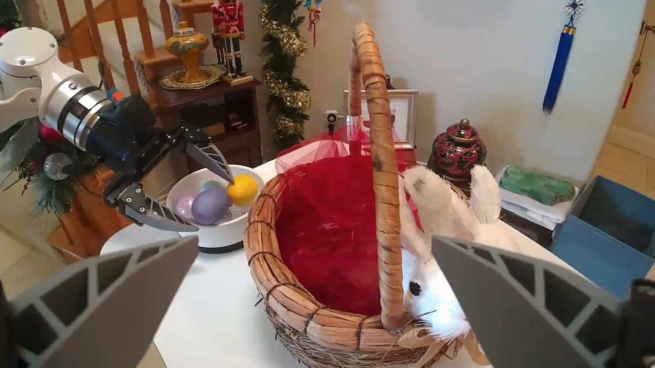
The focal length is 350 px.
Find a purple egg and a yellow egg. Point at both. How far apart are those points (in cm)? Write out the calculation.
Purple egg: pixel (211, 205), depth ≈ 41.0 cm
Yellow egg: pixel (243, 192), depth ≈ 45.5 cm
Difference across the image ≈ 3.1 cm
Depth difference = 45.5 - 41.0 = 4.5 cm
Total distance = √(difference across the image² + depth difference²) = √(3.1² + 4.5²) = 5.5 cm
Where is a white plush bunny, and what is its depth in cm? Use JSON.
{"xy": [428, 294], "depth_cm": 20.7}
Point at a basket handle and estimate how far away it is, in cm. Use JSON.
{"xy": [367, 71], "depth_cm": 21.9}
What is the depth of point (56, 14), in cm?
108.2
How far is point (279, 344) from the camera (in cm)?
33.9
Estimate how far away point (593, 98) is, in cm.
118.7
